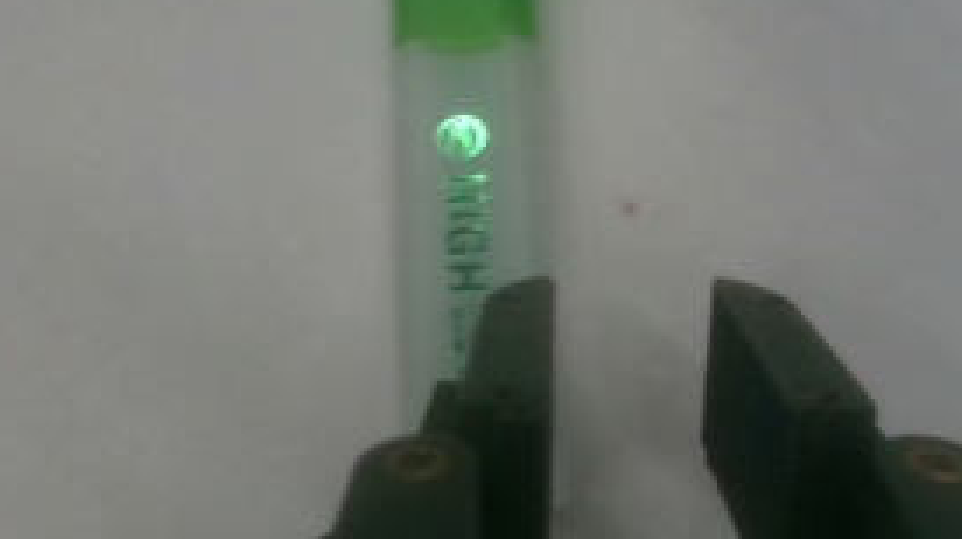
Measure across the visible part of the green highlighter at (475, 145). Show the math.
Actual size ≈ 2.4 cm
Edge pixels: (400, 147), (537, 144)
Size in the image = sqrt((537 - 400)^2 + (147 - 144)^2) = 137 px
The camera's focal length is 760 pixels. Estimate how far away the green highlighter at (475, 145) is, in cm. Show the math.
Depth = focal length * actual size / size in the image = 760 * 2.4 / 137 = 13.3 cm
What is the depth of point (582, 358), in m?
0.137
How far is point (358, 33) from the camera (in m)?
0.143
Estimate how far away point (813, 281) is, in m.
0.139
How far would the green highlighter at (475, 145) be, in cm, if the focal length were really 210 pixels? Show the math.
Depth = focal length * actual size / size in the image = 210 * 2.4 / 137 = 3.7 cm
